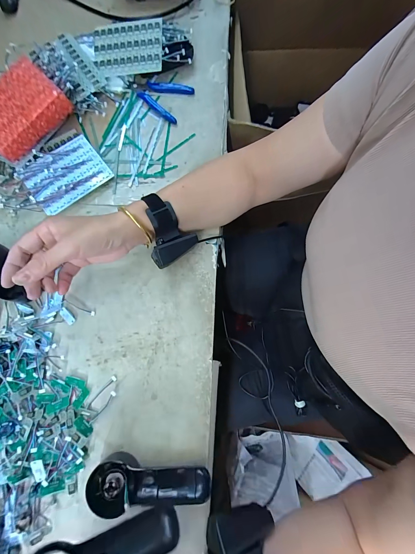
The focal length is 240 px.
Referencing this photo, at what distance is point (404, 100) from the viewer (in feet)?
0.641

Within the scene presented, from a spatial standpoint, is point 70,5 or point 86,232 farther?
point 70,5

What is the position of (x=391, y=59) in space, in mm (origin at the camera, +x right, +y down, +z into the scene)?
(151, -178, 199)

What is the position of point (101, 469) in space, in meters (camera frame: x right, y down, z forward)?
(-0.136, 0.248, 0.313)

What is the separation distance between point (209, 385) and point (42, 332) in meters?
0.263

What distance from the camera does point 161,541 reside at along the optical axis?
0.257 meters

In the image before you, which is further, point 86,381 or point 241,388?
point 241,388

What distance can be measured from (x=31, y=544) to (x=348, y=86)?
2.156 feet

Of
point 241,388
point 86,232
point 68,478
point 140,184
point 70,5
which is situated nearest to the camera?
point 86,232

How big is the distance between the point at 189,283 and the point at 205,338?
8.8 cm

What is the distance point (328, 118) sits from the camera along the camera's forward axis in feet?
0.909

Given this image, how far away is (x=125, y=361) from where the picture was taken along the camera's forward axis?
0.362 m

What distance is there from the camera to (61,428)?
33.4 cm

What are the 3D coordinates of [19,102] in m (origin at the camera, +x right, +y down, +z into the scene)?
(-0.302, -0.281, 0.390)

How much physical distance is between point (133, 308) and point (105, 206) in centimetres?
18.5

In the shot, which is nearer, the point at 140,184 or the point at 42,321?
the point at 42,321

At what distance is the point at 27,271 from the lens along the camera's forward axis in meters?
0.267

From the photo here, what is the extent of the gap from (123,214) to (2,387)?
301mm

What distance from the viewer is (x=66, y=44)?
0.450 m

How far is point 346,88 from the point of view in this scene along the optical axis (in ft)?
0.835

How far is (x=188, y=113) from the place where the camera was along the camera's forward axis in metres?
0.445

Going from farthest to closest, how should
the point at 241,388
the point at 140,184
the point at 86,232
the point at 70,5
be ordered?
1. the point at 70,5
2. the point at 241,388
3. the point at 140,184
4. the point at 86,232

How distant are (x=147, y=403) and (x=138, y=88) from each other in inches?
21.33
